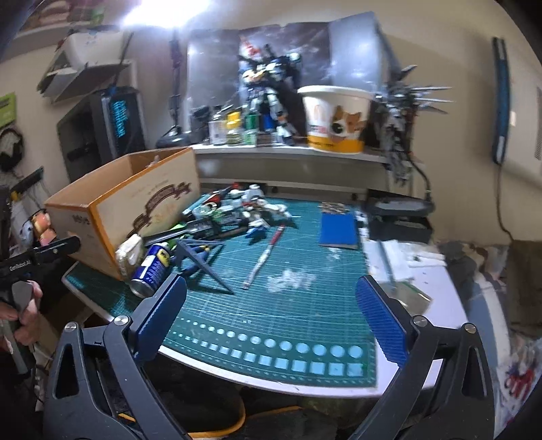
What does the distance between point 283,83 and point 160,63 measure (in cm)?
54.3

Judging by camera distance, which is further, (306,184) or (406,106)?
(306,184)

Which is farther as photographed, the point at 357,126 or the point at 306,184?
the point at 306,184

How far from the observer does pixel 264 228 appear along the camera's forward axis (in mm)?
419

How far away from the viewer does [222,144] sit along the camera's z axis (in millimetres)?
527

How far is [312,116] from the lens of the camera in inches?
16.14

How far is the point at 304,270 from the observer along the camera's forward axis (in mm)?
334

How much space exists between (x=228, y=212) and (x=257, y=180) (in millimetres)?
215

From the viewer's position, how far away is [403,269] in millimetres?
307

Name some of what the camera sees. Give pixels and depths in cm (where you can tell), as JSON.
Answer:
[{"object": "blue spray can", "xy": [152, 264], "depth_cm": 28.7}, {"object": "red-white pen-like stick", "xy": [268, 250], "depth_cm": 37.4}, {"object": "raised shelf", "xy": [291, 152]}, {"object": "paper bucket", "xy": [335, 118], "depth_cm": 38.0}]

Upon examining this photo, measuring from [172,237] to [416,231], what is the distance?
1.586ft

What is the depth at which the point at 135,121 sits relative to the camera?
1.899ft

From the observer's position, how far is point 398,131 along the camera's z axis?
373 mm

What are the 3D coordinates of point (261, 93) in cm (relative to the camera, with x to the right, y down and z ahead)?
(-1.9, -31.2, 46.0)

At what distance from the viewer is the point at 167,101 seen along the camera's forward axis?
647 millimetres

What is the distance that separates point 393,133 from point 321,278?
0.344 m

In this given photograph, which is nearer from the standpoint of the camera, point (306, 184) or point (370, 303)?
point (370, 303)

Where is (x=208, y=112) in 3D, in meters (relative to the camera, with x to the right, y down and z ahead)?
(-0.169, -0.296, 0.518)
